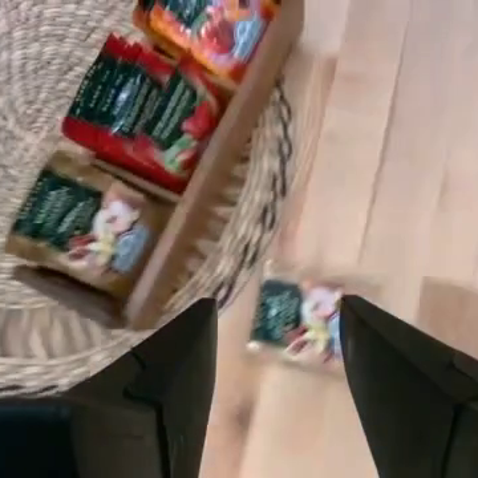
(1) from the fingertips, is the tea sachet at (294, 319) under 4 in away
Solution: nope
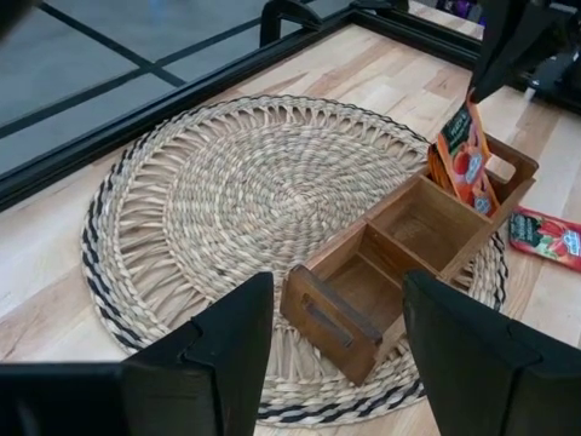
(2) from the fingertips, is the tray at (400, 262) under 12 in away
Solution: yep
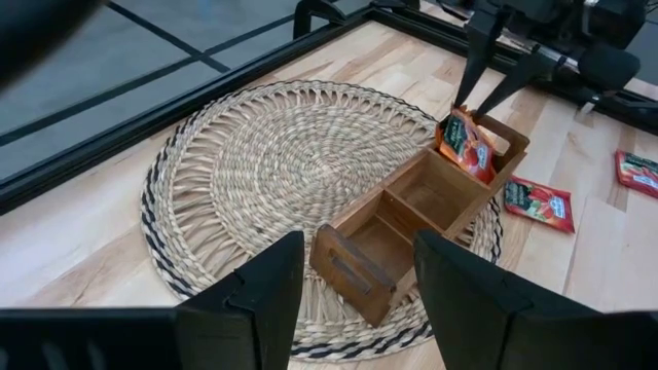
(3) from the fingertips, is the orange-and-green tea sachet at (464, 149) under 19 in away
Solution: yep
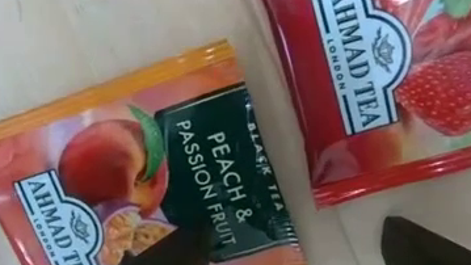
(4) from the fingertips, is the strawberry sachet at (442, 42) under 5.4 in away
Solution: yep
